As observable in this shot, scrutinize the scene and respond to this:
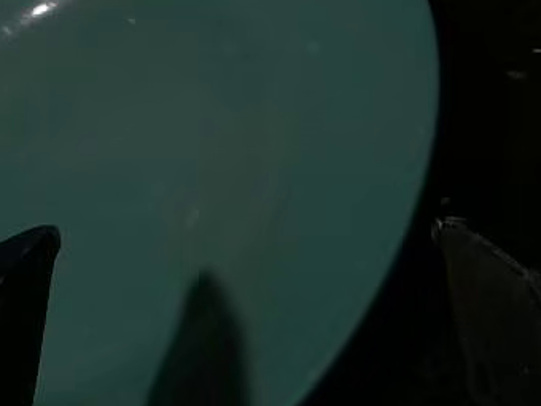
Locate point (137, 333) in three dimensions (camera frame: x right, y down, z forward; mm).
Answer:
(-30, 29, 143)

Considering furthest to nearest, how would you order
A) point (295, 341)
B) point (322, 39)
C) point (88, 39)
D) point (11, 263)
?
point (88, 39) → point (322, 39) → point (295, 341) → point (11, 263)

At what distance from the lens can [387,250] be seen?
0.118 meters

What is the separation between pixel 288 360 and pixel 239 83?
3.31 inches

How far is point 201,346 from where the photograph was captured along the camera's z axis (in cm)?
13.2

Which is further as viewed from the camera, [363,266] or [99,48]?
[99,48]

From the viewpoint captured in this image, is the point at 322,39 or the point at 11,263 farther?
the point at 322,39

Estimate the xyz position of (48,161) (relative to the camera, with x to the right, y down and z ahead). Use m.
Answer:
(-0.069, -0.013, 0.195)

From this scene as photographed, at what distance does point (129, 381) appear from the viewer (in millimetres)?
134

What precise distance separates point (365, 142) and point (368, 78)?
18mm

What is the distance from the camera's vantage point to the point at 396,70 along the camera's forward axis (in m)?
0.140

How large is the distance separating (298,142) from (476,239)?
61 mm

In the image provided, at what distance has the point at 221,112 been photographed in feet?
0.570

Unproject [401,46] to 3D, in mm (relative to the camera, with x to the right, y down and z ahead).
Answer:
(29, -34, 143)

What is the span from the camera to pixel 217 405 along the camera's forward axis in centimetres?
11.9

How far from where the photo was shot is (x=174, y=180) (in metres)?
0.169

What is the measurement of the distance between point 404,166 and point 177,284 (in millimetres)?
58

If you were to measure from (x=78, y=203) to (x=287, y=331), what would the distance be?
0.084 m

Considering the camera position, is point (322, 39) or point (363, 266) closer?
point (363, 266)

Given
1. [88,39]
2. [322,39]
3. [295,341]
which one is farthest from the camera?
[88,39]

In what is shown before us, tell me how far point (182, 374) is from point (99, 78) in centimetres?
11.3

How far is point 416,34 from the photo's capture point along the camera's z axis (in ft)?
0.465

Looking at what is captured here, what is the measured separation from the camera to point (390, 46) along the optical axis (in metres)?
0.145
